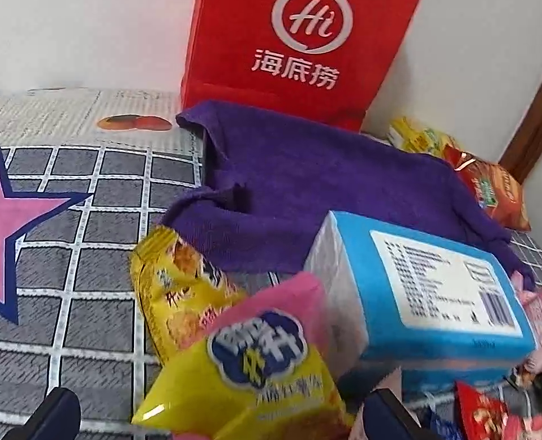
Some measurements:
Q: Along the viewing direction, how far away is the spot at pixel 296,302?
A: 14.6 centimeters.
Q: camera to the spot at pixel 415,53 distance pls
A: 49.1 centimeters.
Q: Estimate depth: the spot at pixel 435,375.
A: 17.6 centimeters.
